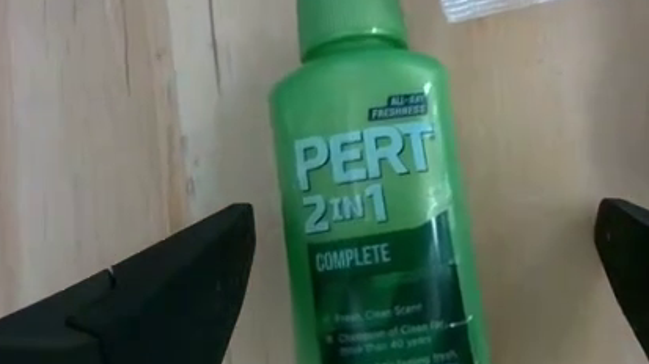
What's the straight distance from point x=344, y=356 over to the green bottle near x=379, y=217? About 24 mm.
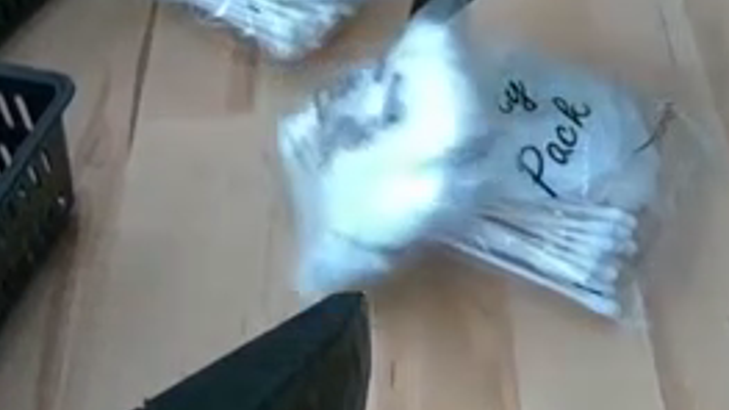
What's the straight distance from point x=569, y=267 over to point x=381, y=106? About 84 mm.
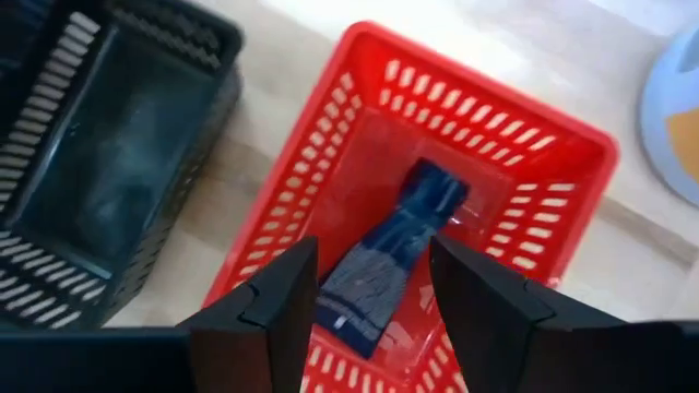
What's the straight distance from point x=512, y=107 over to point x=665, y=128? About 82 mm.
